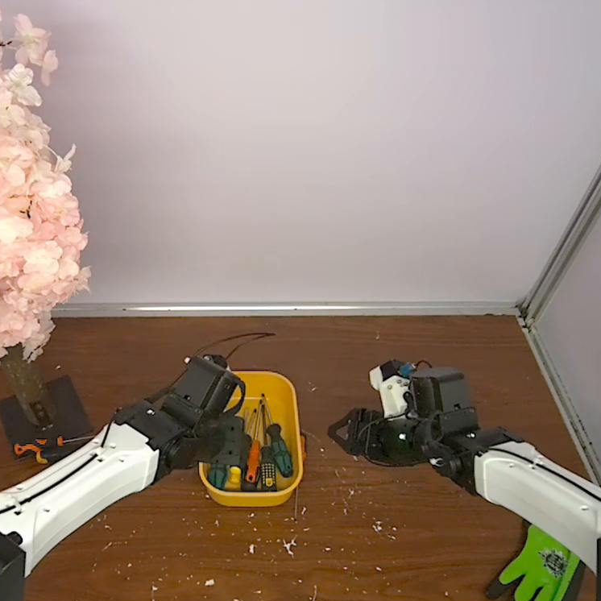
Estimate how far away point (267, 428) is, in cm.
103.2
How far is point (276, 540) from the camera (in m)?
0.91
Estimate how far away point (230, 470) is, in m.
0.95
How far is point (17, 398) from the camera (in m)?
1.00
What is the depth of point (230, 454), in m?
0.78
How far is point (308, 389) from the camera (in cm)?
110.4
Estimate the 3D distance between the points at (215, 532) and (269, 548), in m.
0.09
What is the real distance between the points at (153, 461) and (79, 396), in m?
0.55
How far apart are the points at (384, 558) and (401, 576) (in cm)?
3.6
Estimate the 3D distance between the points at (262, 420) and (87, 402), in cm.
32.6
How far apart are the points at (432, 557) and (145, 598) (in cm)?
44.1
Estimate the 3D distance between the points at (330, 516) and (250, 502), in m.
0.13
